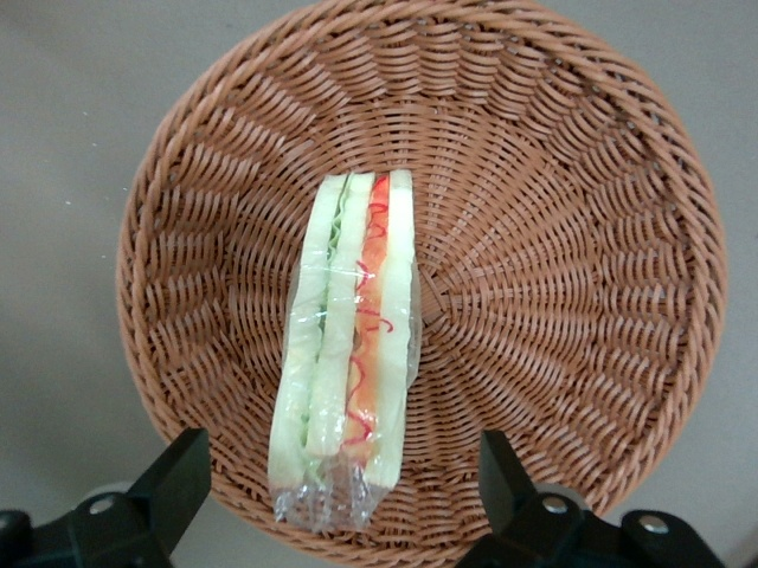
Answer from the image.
Q1. can u tell if the basket at column 570, row 236 is left or right of gripper
A1. right

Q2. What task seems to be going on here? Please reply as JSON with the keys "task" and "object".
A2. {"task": "picking up or placing an item in a basket", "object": "wrapped sandwich"}

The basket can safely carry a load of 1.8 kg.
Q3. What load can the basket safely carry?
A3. The basket can safely carry 1.8 kg.

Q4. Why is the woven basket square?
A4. The woven basket is actually round, not square.

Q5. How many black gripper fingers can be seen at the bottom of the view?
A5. There are two black gripper fingers.

